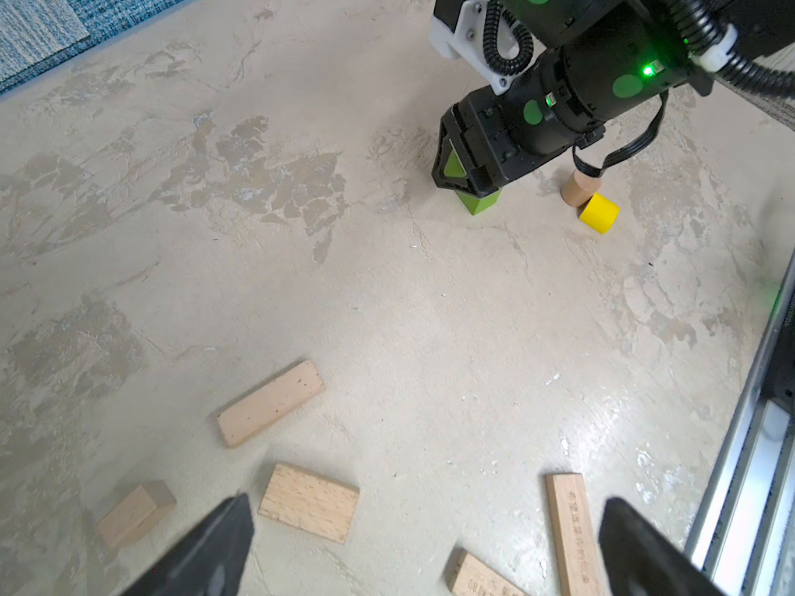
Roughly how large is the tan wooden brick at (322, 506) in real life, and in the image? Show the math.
Physical size ≈ 6.0 cm
Edges: (267, 487), (353, 517)
Apparent size = √((353 - 267)² + (517 - 487)²) = 91 px
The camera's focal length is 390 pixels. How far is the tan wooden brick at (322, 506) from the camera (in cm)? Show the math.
Depth = focal length × physical size / apparent size = 390 × 6.0 / 91 = 25.7 cm
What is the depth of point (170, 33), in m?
0.44
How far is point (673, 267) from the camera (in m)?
0.41
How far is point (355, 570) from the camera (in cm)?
27.2
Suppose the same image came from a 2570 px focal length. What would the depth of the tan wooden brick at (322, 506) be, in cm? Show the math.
Depth = focal length × physical size / apparent size = 2570 × 6.0 / 91 = 169.5 cm
